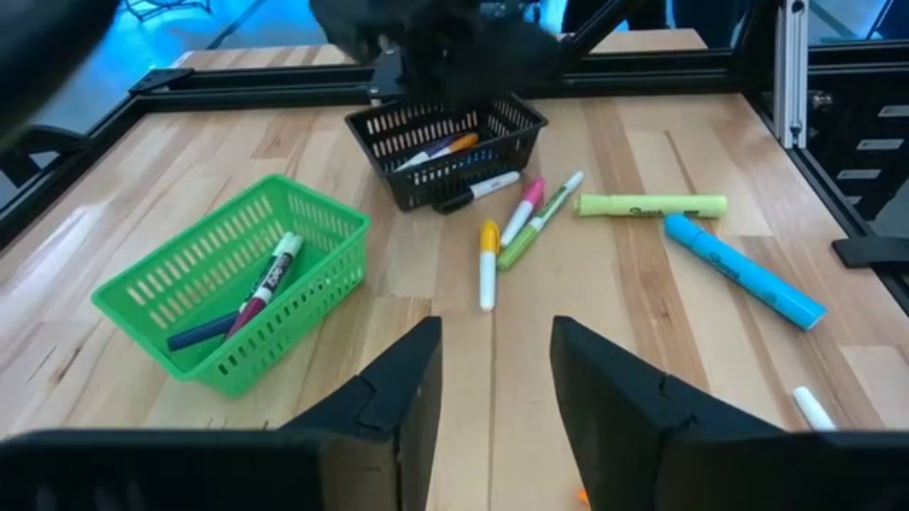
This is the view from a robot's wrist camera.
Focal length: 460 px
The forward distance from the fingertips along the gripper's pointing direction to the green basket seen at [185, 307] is 209 millimeters.
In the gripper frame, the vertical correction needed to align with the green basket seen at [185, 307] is 93 millimeters down.
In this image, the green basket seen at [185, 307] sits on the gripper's left.
